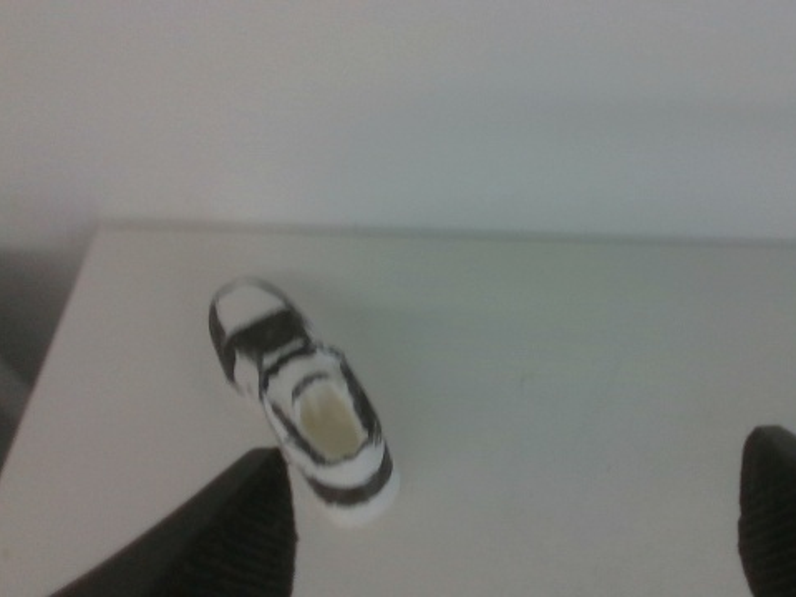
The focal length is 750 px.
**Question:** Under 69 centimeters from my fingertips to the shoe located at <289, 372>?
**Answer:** yes

